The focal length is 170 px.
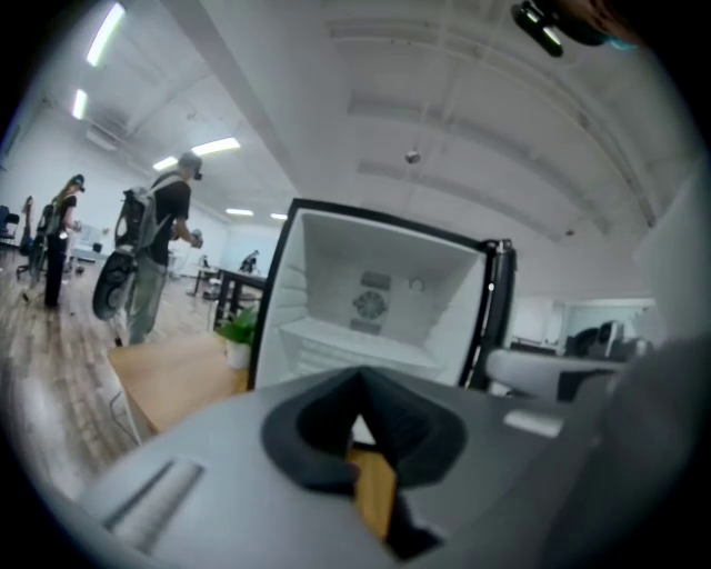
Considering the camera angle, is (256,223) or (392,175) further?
(256,223)

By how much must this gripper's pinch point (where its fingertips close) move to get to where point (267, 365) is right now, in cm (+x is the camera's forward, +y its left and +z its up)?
(18.0, 18.4, -11.0)

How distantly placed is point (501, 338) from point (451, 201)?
12.736 ft

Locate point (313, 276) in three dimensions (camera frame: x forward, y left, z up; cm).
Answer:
(44.4, 11.4, 1.9)

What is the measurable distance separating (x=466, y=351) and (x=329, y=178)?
2.610 meters

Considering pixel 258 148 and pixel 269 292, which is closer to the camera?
pixel 269 292

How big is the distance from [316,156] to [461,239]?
6.792 feet

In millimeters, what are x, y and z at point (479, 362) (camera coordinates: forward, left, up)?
(226, -204, -133)

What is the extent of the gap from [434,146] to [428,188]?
973 mm

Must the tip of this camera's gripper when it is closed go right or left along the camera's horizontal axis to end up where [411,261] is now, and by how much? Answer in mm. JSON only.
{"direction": "right", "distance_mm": 131}

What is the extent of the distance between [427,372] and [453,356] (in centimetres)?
6.5

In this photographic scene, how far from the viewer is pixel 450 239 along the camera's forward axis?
27.5cm

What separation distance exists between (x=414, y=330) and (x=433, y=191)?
3.523m

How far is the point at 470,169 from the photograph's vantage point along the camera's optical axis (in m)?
2.214

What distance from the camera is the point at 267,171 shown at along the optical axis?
264.7cm

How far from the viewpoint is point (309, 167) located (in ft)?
5.387

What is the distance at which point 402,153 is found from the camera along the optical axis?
2370mm

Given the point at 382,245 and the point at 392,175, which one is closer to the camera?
the point at 382,245

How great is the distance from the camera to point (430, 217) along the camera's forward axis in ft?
12.811

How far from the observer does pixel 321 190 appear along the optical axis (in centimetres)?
214.1

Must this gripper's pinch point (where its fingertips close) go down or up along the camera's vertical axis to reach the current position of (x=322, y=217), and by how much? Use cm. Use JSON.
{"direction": "up", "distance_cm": 17.7}

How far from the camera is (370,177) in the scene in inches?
120.60

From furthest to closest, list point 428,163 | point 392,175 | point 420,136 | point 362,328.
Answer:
point 392,175 > point 428,163 > point 420,136 > point 362,328

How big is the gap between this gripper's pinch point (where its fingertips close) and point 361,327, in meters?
0.366

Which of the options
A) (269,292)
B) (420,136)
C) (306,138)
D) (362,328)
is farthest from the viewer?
(420,136)

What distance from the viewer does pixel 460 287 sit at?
1.044 feet

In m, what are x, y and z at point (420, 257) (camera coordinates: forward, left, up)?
(0.361, -0.145, 0.058)
